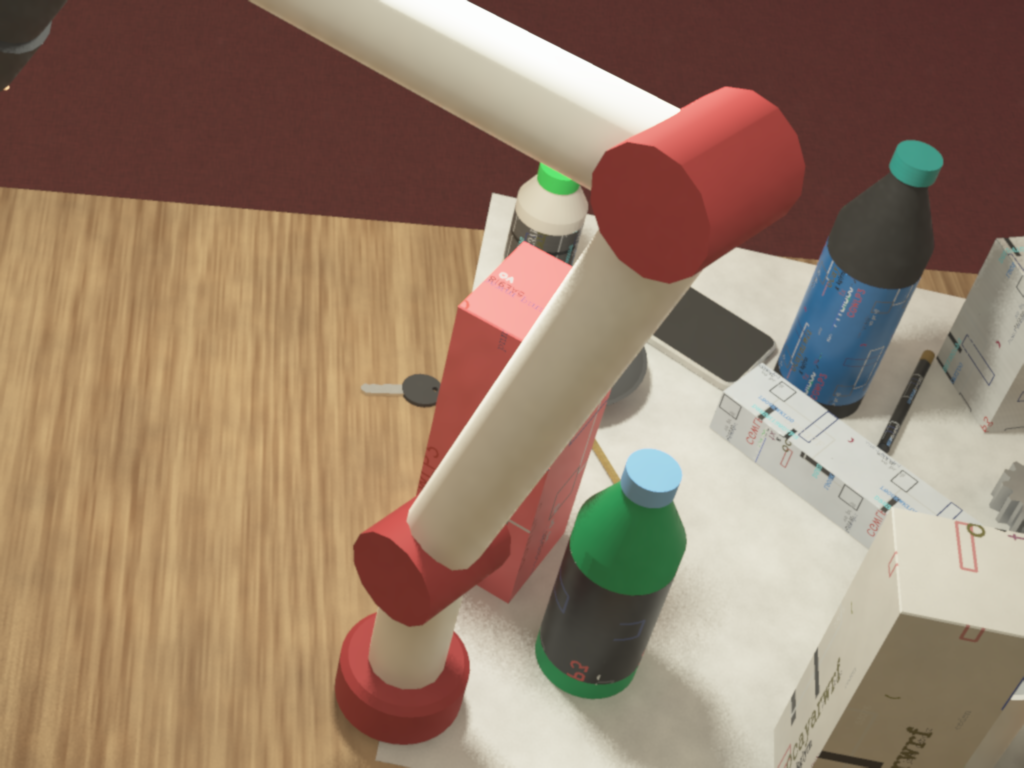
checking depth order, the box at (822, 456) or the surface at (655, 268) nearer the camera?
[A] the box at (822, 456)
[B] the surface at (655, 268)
B
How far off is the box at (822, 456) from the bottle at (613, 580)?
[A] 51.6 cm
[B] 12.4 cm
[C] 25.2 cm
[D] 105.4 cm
C
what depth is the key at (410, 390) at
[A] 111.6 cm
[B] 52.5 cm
A
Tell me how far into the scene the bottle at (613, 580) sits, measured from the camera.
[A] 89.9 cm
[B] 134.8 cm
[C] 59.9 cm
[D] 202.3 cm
A
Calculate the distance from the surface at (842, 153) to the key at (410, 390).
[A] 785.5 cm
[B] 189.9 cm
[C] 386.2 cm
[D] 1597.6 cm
B
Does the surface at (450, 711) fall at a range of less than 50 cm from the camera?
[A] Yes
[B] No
B
